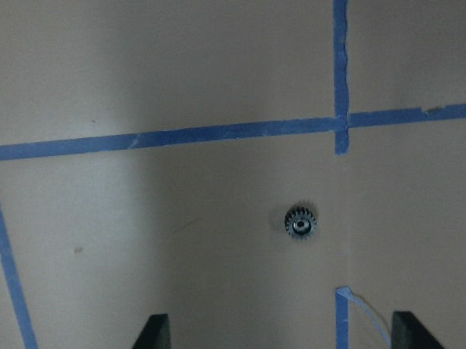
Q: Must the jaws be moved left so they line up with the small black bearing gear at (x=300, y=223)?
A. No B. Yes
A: A.
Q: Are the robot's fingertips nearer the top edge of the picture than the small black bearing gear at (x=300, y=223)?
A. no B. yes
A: A.
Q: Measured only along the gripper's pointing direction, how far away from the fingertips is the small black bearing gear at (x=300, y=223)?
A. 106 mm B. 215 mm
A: A.
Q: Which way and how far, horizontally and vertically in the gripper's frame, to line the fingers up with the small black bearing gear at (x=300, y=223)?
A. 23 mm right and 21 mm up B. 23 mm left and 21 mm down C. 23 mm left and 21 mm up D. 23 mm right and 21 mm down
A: A.
